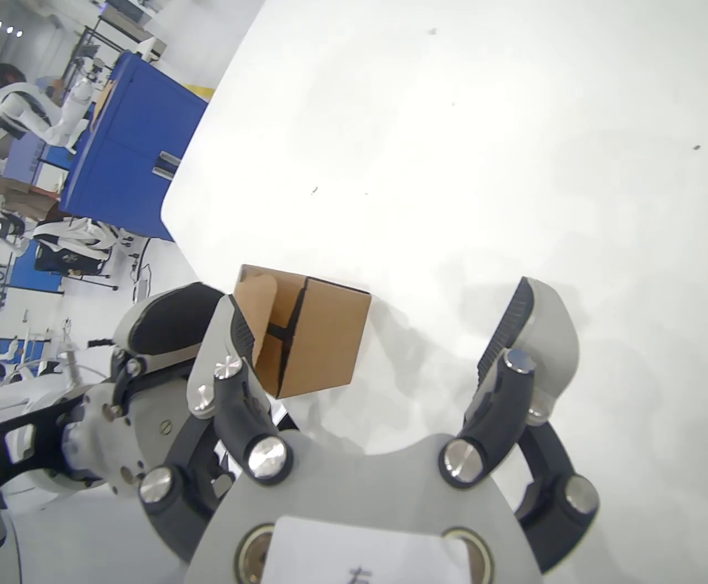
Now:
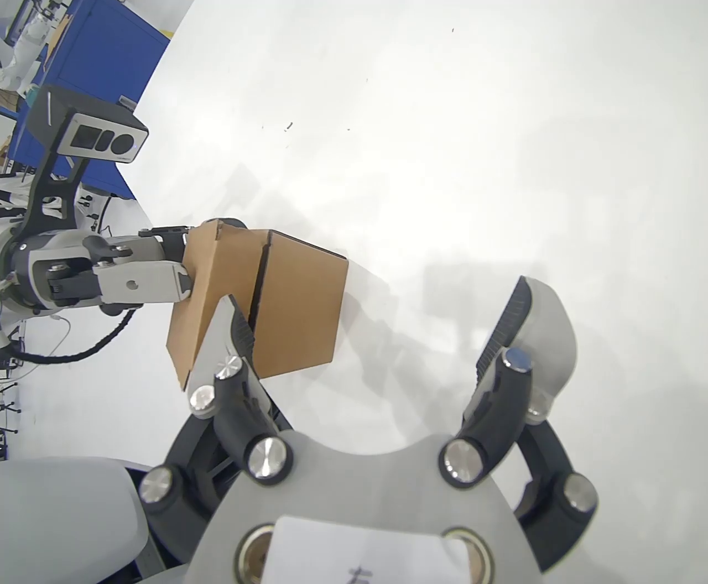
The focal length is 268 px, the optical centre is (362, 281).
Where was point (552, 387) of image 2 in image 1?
on the gripper
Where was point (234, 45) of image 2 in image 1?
[264, 111]
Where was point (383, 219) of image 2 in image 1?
[399, 258]
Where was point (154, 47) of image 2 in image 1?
[193, 109]
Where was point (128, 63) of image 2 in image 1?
[168, 122]
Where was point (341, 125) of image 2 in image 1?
[358, 178]
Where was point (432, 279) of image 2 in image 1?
[445, 309]
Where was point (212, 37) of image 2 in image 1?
[244, 104]
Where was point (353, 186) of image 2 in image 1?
[372, 230]
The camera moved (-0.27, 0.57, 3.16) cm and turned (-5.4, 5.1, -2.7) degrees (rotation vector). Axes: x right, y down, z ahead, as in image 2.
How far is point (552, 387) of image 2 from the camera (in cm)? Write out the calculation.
In image 1: it moves with the camera, so can't triangulate
Estimated depth: about 7.3 cm
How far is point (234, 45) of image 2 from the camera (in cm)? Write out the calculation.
In image 1: (264, 111)
Lens distortion: too large to triangulate
Estimated depth: about 35.5 cm
